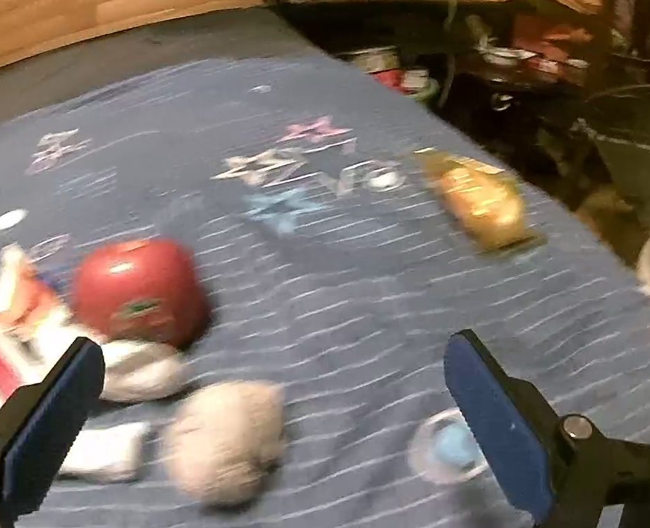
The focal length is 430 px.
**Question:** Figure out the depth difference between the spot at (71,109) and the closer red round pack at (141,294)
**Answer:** 461 mm

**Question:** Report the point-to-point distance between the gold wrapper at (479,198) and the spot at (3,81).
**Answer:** 1540 mm

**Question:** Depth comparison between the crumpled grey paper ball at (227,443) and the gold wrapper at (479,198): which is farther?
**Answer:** the gold wrapper

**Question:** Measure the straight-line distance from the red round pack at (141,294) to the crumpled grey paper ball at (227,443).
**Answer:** 99 mm

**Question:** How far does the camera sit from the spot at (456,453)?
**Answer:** 174 mm

